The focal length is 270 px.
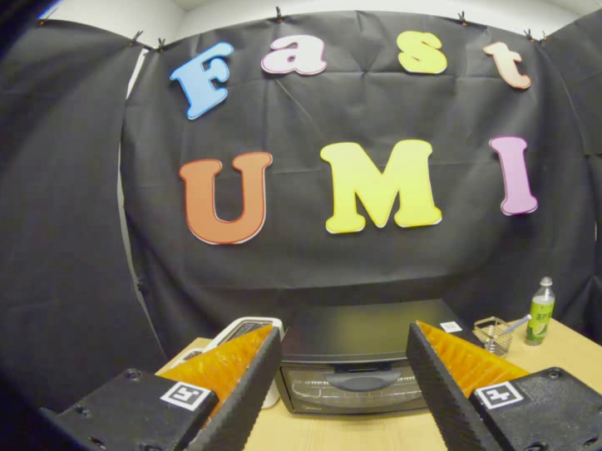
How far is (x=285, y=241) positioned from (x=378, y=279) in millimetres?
288

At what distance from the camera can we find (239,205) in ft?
2.611

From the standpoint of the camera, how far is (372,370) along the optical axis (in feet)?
1.058

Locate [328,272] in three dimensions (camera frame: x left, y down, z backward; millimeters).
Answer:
(-75, 148, -742)

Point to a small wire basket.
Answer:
[494,332]

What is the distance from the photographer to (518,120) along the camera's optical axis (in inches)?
25.61

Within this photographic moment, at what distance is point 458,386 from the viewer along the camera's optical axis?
0.222 ft

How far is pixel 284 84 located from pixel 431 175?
0.587m

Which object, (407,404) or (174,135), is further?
(174,135)

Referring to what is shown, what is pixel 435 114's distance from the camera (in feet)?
2.402

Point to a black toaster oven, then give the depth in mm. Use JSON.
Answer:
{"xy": [352, 369], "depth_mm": 329}

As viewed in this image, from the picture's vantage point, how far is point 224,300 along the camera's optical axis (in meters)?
0.785

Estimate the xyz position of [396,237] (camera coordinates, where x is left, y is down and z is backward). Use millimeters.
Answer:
(-262, 37, -722)

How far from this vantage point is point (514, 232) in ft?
2.162

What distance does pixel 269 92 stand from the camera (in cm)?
80.5

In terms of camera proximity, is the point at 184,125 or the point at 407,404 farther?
the point at 184,125

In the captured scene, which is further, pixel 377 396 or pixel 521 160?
pixel 521 160

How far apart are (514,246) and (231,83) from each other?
114.2 centimetres

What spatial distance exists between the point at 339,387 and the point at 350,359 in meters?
0.052

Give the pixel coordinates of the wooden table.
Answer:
(349, 446)

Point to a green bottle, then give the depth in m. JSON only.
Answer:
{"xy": [540, 311], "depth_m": 0.411}
